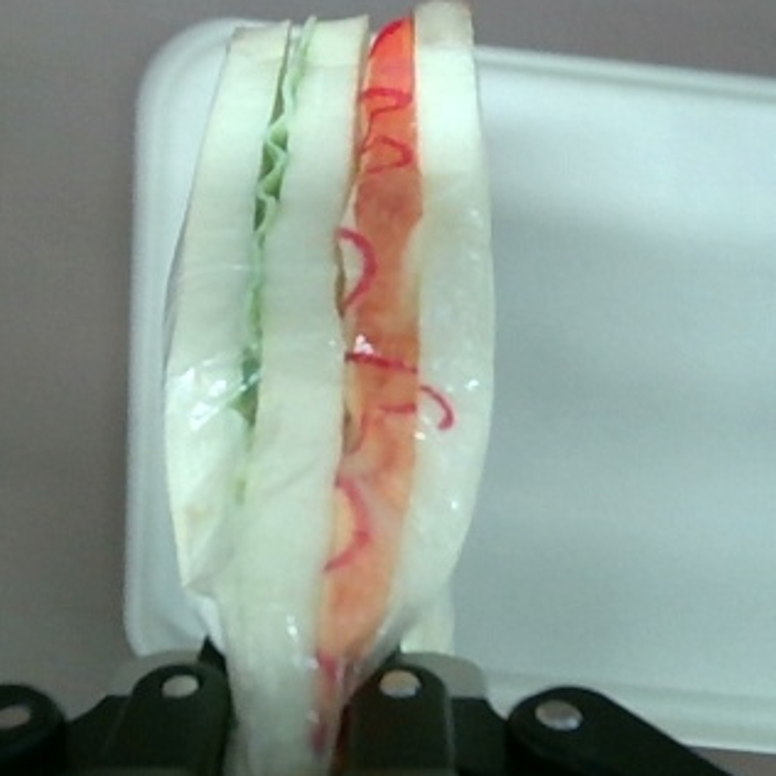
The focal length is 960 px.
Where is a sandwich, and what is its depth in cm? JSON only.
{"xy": [332, 340], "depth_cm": 14.0}
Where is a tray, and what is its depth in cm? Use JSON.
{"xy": [774, 416], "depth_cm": 35.7}
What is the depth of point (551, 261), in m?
0.342
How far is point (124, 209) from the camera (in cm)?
34.3
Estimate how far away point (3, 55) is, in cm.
32.8
